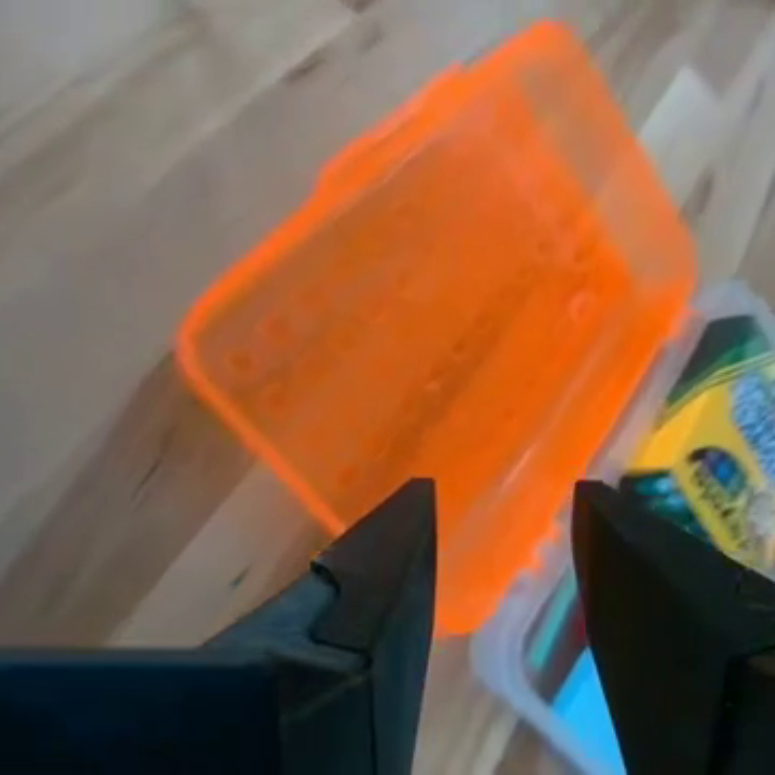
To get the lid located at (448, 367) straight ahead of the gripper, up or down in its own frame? Down.
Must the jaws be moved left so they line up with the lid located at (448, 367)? Yes.
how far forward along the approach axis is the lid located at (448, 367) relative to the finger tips About 16.4 centimeters.
